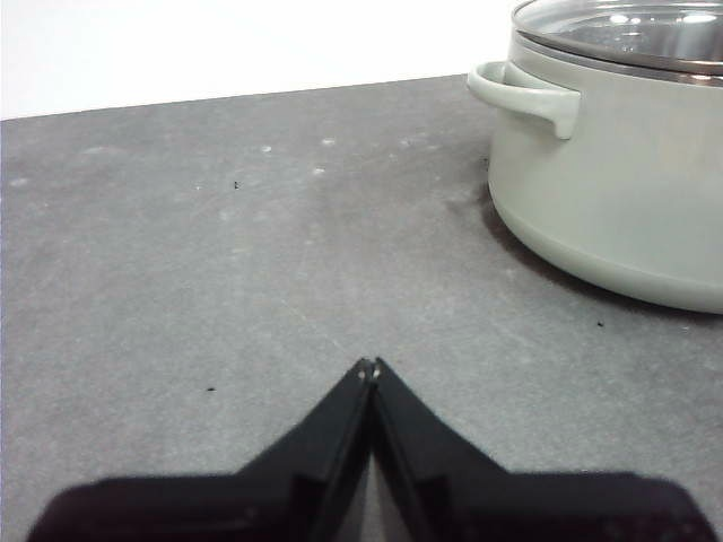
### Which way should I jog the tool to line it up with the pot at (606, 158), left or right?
Right

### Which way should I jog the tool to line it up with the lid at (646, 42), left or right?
Right

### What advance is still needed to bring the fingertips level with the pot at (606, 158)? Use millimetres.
Approx. 150 millimetres

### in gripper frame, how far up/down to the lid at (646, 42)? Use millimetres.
Up 98 millimetres

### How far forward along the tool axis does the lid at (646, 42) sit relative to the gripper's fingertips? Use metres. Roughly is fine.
Approx. 0.30 metres

